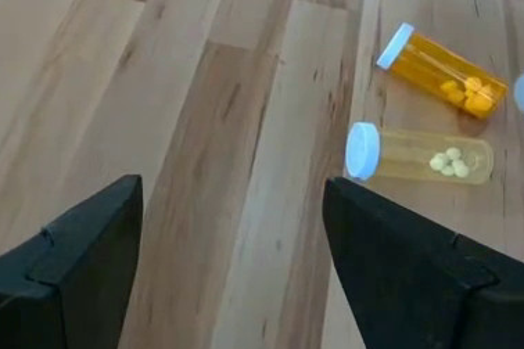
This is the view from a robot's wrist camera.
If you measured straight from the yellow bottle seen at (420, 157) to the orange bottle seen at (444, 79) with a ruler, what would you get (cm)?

Approximately 4.7 cm.

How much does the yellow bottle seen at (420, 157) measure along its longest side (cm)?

About 7.5 cm.

